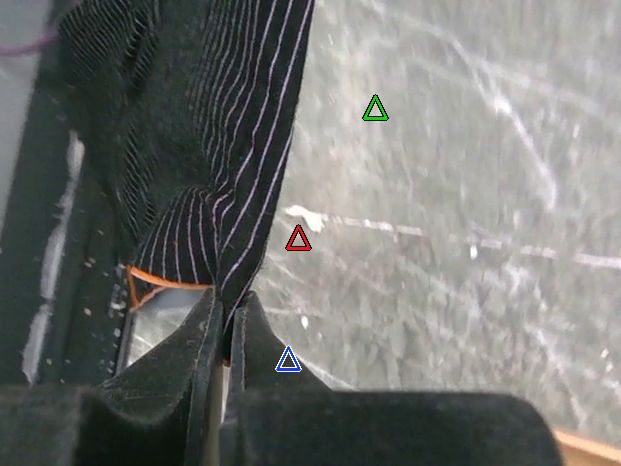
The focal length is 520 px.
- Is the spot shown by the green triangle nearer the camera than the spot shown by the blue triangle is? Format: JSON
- {"estimate": false}
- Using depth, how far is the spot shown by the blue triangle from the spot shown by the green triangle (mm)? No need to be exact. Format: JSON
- {"estimate_mm": 369}
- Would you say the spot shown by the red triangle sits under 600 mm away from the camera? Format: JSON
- {"estimate": true}
